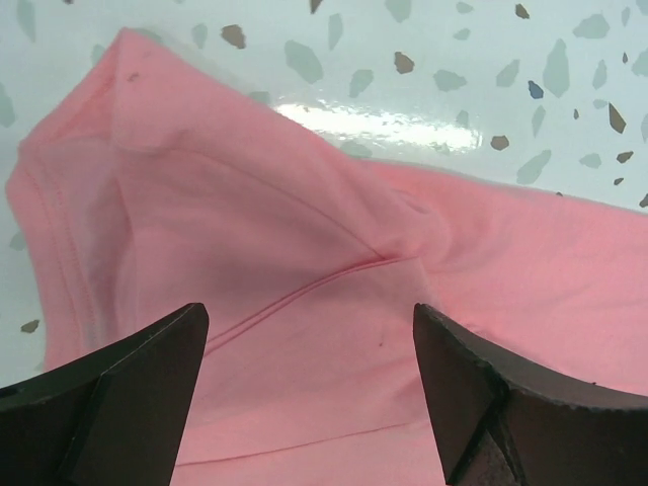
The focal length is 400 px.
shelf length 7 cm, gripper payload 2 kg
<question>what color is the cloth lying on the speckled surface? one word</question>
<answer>pink</answer>
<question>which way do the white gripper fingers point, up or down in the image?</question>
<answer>up, but they're black</answer>
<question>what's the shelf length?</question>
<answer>7 cm</answer>
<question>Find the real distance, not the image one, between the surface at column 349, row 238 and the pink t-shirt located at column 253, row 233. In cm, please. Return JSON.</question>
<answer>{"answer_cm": 4.6}</answer>
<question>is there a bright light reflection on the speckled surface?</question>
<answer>Yes, there's a bright glare on it.</answer>
